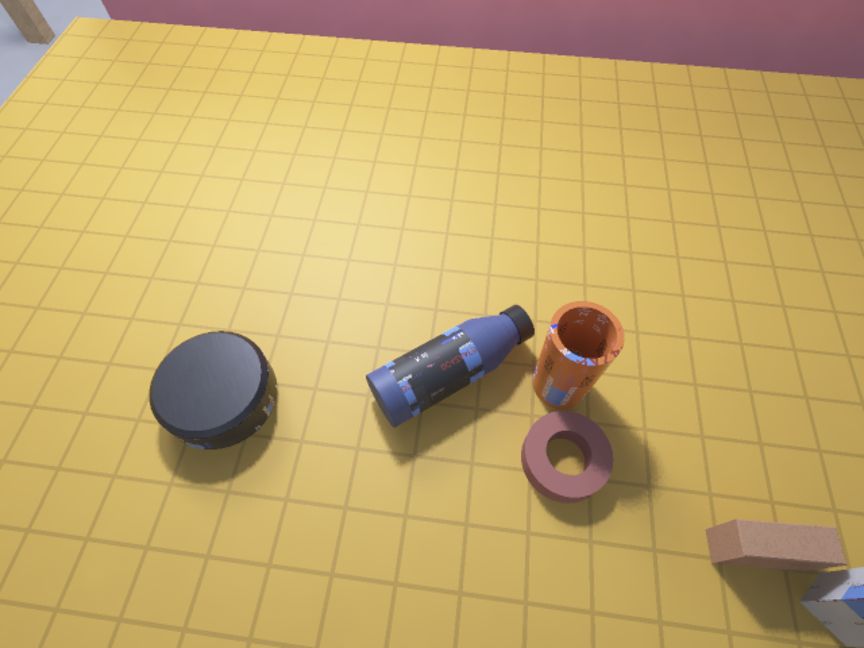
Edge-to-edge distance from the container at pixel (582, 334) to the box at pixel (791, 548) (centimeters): 11.7 cm
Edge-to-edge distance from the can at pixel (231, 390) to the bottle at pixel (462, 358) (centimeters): 7.1 cm
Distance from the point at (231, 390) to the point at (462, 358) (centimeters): 16.7 cm
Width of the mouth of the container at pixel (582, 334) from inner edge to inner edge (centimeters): 3.9 cm
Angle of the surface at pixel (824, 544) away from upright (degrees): 90°
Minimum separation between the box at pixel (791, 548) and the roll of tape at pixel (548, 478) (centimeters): 7.3 cm
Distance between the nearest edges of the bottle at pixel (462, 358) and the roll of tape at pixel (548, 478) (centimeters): 5.0 cm
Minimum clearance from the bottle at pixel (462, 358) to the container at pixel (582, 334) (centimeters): 1.6 cm
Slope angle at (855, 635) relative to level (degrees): 90°
